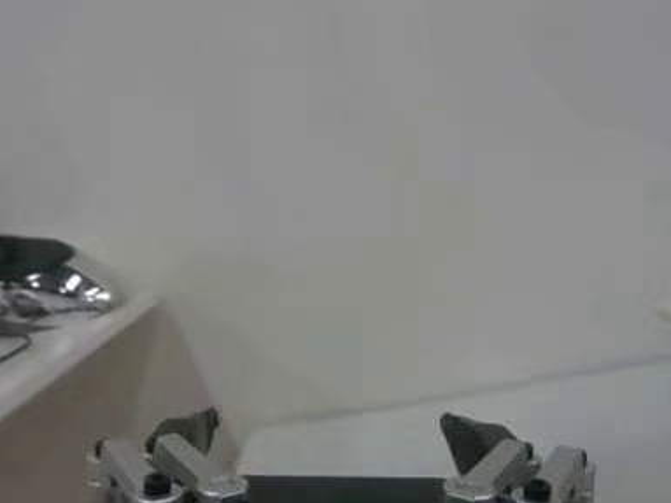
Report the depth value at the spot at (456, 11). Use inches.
I'd estimate 24.8 inches.

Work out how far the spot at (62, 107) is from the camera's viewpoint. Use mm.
The spot at (62, 107) sits about 688 millimetres away.

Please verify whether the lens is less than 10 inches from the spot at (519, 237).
no

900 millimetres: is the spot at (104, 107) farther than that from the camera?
no

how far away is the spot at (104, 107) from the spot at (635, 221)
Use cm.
Roughly 62.4 centimetres in a straight line.

